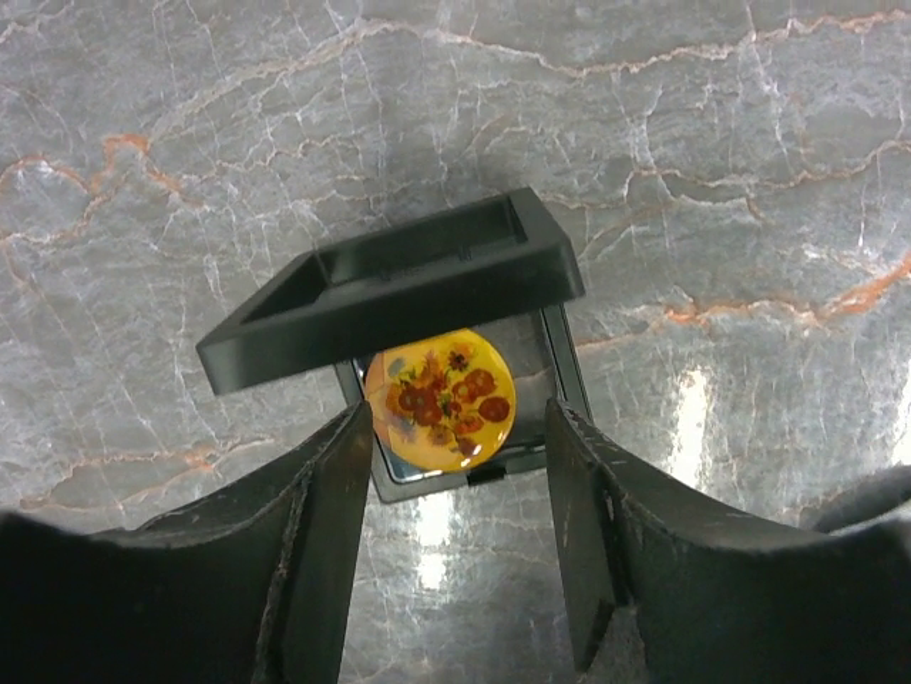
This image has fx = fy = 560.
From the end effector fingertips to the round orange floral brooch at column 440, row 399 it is 1.0 cm.
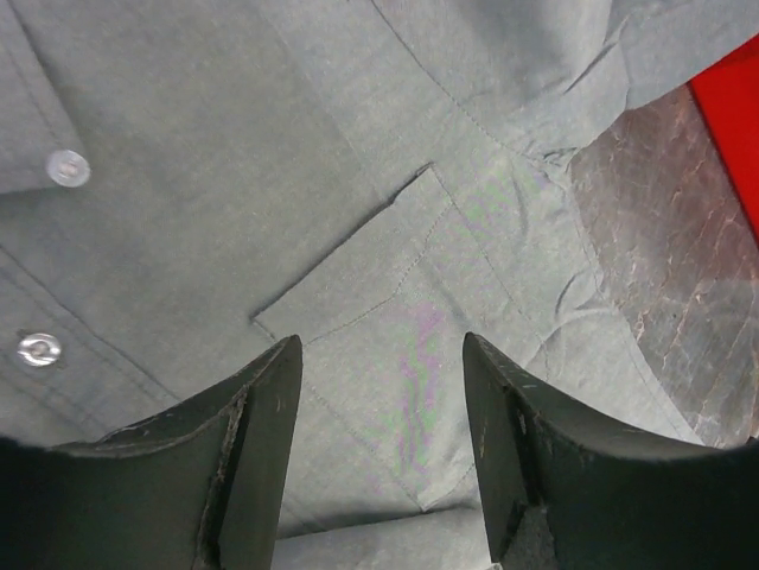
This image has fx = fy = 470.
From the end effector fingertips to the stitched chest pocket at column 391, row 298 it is 7.4 cm.
